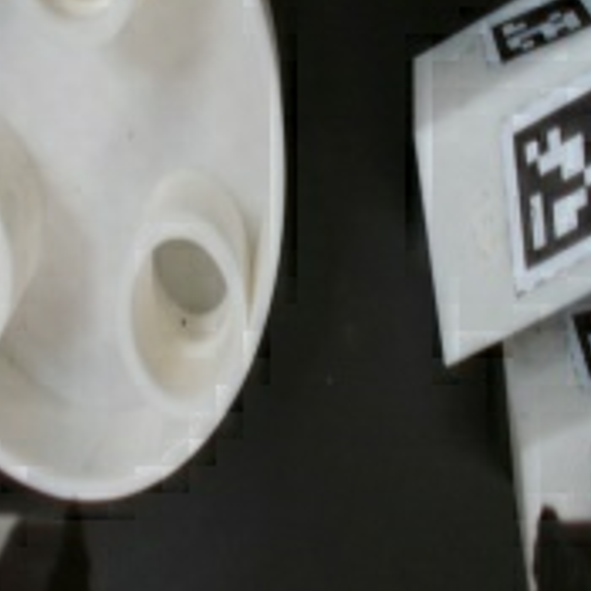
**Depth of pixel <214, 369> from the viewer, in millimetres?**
140mm

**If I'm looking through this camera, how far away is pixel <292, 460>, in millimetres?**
179mm

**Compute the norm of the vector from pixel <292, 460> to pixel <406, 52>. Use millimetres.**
82mm

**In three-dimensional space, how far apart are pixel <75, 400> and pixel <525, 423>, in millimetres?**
128mm

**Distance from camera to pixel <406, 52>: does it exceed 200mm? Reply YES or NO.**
NO

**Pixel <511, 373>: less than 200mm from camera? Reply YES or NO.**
YES

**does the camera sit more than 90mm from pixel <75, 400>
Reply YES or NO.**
YES

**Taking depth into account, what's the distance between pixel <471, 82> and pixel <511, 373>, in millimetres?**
56mm

